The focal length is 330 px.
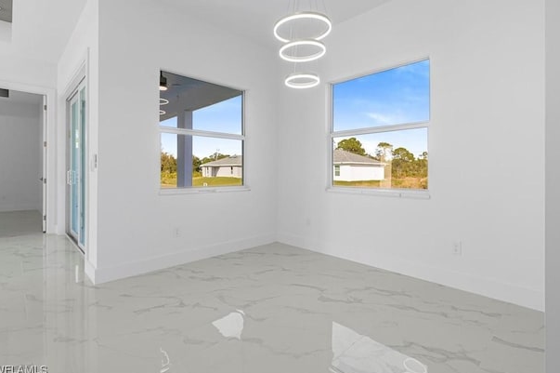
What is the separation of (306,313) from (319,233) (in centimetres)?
208

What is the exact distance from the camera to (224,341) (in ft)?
7.51

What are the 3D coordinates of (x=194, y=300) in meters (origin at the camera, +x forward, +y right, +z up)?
(2.99, -0.78, -1.04)

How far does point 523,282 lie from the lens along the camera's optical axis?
2936mm

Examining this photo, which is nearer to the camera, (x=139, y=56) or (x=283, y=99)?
(x=139, y=56)

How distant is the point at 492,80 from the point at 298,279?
109 inches

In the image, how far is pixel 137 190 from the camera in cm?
376

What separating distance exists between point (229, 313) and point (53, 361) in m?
1.20

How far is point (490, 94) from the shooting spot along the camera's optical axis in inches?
122

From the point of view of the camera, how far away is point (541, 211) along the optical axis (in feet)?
9.28

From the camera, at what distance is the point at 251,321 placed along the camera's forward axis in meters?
2.60

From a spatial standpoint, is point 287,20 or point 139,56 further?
point 139,56

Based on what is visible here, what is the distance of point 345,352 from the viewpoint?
7.10ft

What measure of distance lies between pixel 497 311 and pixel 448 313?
45 centimetres

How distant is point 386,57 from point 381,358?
3.29m

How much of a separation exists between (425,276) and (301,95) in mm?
3028

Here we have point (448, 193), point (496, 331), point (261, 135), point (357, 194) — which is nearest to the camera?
point (496, 331)

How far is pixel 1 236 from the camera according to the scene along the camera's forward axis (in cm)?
560

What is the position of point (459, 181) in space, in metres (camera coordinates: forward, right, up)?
(3.34, 1.83, 0.05)

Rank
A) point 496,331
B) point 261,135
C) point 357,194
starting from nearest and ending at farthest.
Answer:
point 496,331 → point 357,194 → point 261,135

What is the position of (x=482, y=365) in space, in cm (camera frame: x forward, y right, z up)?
(203, 125, -110)

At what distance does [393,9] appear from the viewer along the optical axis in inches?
152

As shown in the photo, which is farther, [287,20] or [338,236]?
[338,236]
